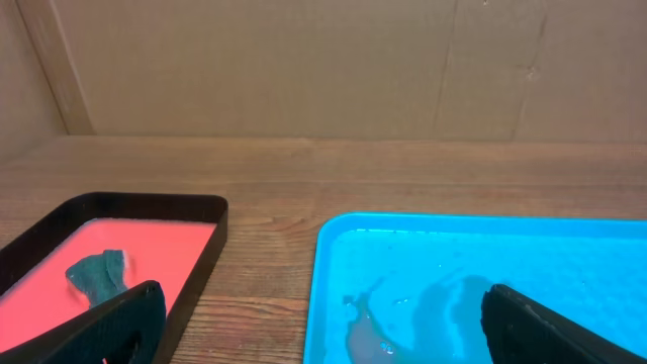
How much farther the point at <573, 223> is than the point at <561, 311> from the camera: 8.6 cm.
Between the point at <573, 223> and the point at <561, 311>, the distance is 13.2 cm.
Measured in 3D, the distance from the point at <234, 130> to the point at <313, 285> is 42.2 cm.
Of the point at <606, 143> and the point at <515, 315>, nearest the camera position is the point at <515, 315>.
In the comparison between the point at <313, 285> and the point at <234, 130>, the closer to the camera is the point at <313, 285>.
